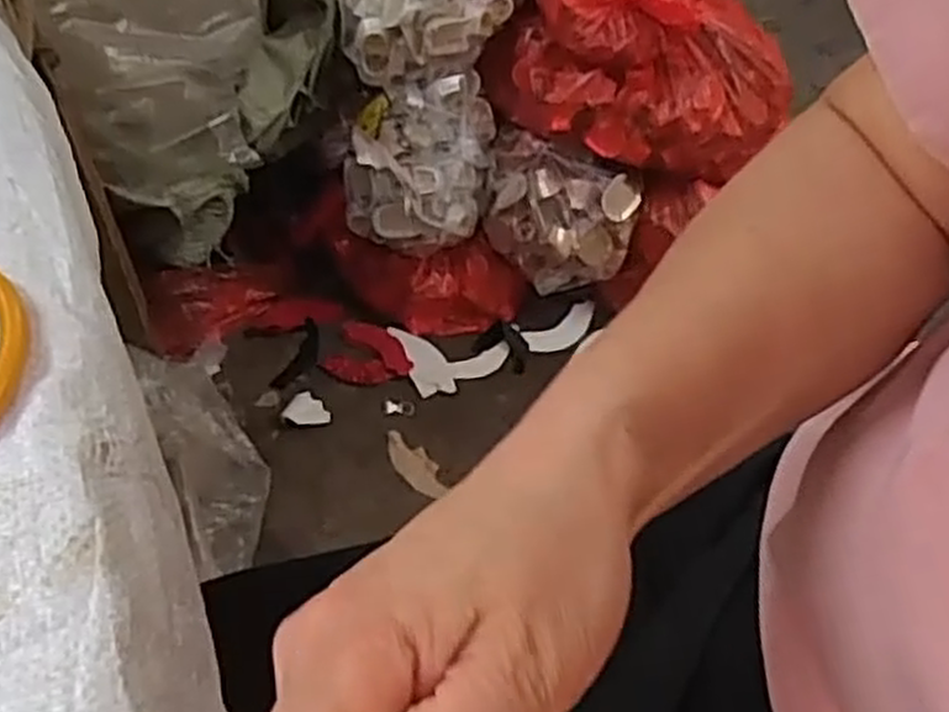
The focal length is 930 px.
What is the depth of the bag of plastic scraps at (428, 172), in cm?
111.7
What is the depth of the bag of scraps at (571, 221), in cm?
114.2
